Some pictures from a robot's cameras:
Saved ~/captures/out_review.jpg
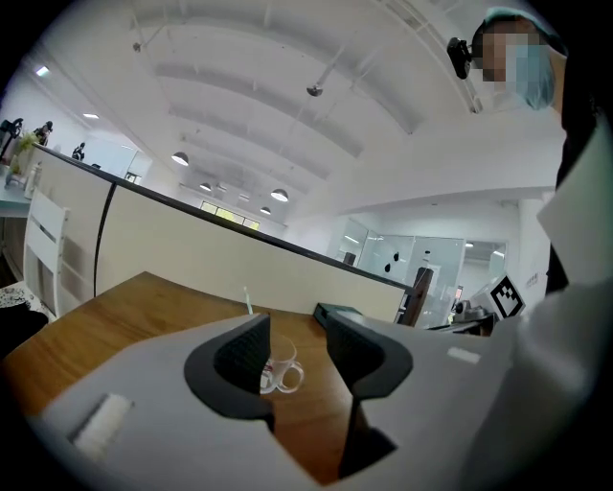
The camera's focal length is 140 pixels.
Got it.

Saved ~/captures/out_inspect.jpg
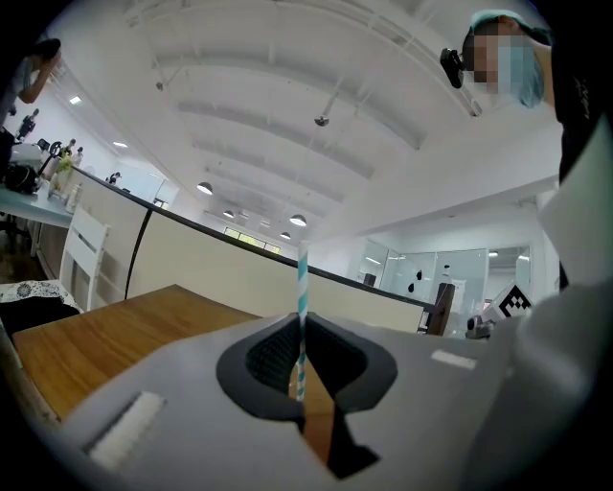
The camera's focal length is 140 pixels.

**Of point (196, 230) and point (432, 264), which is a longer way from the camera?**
point (432, 264)

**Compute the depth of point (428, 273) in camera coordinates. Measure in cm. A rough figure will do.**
308 centimeters

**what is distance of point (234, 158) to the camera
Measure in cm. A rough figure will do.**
386 centimeters

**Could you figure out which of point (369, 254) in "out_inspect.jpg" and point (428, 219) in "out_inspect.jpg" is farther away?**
point (369, 254) in "out_inspect.jpg"

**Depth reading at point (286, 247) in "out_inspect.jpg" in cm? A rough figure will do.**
669 centimeters

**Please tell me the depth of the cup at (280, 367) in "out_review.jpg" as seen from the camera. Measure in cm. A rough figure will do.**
20 centimeters

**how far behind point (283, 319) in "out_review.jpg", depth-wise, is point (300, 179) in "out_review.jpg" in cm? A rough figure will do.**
429 centimeters

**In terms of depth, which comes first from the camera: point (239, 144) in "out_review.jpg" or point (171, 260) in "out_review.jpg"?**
point (171, 260) in "out_review.jpg"

